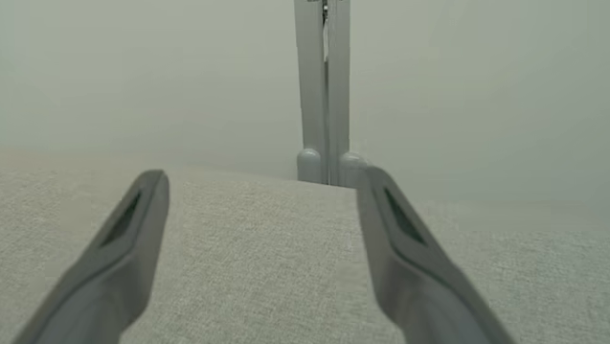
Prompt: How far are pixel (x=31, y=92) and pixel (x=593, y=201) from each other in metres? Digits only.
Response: 0.968

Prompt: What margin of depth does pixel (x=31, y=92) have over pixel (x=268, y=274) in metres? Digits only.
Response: 0.577

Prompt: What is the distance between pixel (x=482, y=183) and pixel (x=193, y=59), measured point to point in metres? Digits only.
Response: 0.472

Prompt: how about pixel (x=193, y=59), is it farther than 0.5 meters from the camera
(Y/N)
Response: Y

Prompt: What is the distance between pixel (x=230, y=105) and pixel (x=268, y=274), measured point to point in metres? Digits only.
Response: 0.505

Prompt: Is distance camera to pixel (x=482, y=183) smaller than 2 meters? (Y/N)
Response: Y

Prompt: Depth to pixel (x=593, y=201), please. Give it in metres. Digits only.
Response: 0.672

